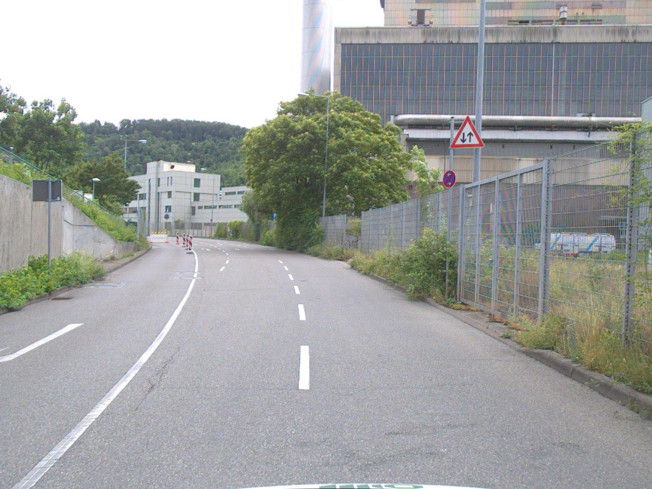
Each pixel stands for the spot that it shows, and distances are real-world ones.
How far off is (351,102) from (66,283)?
123ft

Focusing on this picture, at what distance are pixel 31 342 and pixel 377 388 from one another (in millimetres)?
5648

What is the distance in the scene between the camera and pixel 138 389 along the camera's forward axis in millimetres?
6766

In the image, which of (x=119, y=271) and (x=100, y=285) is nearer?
(x=100, y=285)

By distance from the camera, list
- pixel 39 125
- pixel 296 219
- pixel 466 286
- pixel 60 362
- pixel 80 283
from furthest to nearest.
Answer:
pixel 296 219 → pixel 39 125 → pixel 80 283 → pixel 466 286 → pixel 60 362

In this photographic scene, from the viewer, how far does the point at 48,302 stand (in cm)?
1621

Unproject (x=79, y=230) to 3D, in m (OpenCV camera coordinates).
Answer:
(-12.16, -0.67, 32.65)

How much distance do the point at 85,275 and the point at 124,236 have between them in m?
18.5

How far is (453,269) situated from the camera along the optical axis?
15428mm

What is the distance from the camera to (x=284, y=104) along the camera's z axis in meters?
52.8

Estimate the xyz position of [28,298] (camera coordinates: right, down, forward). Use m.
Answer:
(-6.77, 1.16, 15.08)

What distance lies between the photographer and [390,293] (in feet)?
61.4

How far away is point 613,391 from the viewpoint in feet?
22.1

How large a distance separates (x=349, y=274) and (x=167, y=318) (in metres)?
14.8

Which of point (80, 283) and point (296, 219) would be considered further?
point (296, 219)

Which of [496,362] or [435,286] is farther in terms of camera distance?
[435,286]

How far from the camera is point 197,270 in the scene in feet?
94.8

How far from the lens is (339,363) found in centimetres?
821

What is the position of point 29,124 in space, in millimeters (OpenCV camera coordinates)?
(-17516, -6752, 39155)

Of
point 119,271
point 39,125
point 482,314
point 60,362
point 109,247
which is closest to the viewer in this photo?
point 60,362

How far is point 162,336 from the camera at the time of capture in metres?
10.4

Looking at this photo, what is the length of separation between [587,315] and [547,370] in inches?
38.3

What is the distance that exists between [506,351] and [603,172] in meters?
2.75
